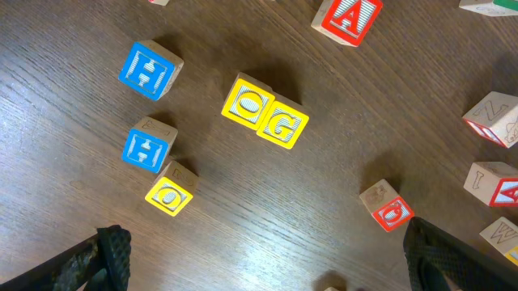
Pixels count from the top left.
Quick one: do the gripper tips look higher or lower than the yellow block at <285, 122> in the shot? Lower.
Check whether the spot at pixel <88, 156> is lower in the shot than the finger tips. No.
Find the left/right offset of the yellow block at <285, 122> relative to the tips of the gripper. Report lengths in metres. Right 0.020 m.
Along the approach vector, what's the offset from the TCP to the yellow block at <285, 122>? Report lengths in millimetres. Approx. 116 mm.
